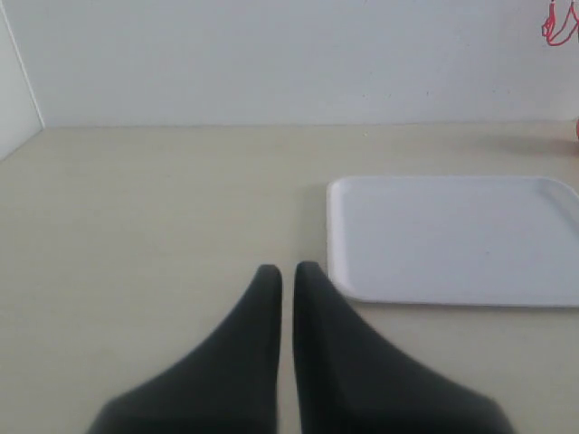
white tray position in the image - [344, 262]
